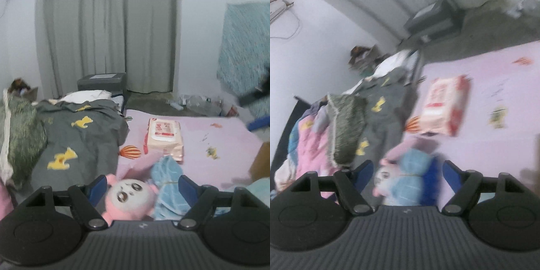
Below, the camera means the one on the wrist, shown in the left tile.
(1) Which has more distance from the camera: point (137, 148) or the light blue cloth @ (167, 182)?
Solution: Point (137, 148) is further away.
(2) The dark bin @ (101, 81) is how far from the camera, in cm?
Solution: 169.4 cm, roughly.
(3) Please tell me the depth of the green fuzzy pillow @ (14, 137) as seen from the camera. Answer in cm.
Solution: 33.1 cm.
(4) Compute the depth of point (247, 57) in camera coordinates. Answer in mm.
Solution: Close to 1105 mm.
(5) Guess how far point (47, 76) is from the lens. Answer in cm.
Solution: It's 216.7 cm away.
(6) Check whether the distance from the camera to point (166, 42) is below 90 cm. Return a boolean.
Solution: false
